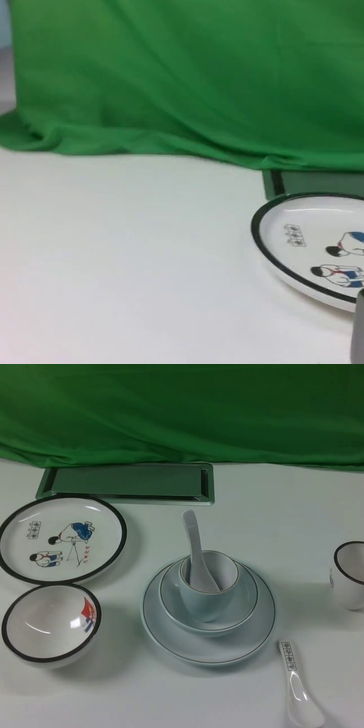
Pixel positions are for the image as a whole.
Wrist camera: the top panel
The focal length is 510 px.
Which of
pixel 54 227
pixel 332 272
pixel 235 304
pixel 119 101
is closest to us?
pixel 235 304

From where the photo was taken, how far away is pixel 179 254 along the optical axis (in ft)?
1.508

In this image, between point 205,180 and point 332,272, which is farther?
point 205,180

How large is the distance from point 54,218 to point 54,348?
182 millimetres

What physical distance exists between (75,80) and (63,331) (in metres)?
0.376

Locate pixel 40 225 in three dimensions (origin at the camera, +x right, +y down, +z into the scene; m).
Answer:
(-0.135, 0.042, 0.491)

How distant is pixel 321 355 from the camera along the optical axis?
353 mm

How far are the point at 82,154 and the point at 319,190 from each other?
294 millimetres

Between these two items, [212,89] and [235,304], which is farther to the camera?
[212,89]

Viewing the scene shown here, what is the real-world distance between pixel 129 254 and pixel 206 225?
0.307 feet

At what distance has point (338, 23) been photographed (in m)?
0.603

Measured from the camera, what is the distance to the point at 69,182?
0.583 m

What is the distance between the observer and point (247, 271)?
44.0 cm

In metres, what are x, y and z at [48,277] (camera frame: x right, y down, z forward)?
(-0.109, 0.078, 0.418)

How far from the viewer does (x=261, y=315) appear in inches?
15.29

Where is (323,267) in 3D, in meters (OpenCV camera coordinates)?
(0.124, 0.075, 0.442)

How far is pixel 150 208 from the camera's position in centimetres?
53.5

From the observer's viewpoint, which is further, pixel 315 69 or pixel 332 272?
pixel 315 69

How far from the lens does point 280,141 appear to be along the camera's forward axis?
2.165 feet

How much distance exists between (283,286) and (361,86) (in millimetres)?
318

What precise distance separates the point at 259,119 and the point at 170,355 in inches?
15.01

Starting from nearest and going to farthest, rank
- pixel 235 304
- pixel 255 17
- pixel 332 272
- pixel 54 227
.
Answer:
pixel 235 304 → pixel 332 272 → pixel 54 227 → pixel 255 17

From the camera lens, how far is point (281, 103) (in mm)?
643
